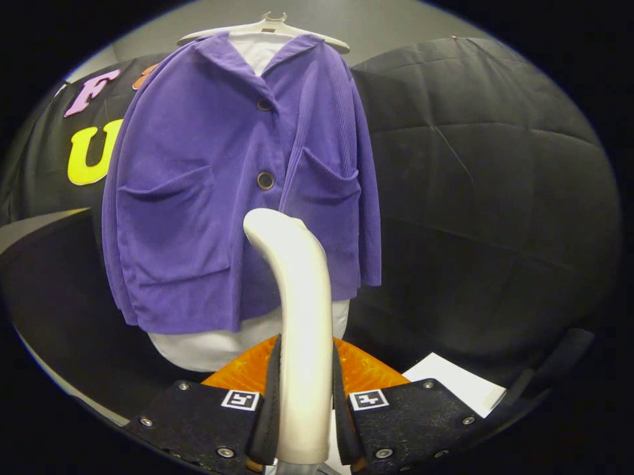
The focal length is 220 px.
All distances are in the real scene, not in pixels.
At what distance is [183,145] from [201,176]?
5.8 centimetres

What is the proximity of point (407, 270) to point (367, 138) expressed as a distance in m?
0.558

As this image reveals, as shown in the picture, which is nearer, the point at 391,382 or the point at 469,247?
the point at 391,382

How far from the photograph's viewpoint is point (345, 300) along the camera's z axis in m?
0.355

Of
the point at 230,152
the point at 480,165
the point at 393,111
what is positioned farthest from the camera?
the point at 393,111

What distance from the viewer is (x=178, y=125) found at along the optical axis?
0.202 m

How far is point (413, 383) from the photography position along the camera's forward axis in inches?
2.51

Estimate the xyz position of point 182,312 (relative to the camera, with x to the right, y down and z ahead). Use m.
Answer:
(-0.186, 0.118, 0.241)

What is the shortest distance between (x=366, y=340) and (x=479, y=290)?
2.059ft

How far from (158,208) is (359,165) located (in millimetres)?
295

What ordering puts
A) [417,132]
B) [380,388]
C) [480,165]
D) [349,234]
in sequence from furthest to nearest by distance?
[417,132], [480,165], [349,234], [380,388]

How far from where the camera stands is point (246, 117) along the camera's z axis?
232 millimetres

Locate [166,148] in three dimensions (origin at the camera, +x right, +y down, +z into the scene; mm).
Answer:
(-189, -135, 204)

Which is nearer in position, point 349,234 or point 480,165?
point 349,234

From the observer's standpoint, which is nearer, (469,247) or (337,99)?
(337,99)

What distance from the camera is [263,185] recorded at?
0.254 metres

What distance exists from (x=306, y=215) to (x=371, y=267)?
162 millimetres

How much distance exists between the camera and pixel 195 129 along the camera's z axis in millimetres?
215

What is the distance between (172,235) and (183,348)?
0.212m

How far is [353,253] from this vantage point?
0.337m

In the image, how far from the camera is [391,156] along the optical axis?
711 mm

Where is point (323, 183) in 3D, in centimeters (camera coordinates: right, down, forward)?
(1.0, -8.2, 28.0)

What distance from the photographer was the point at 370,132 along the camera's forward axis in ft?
2.538
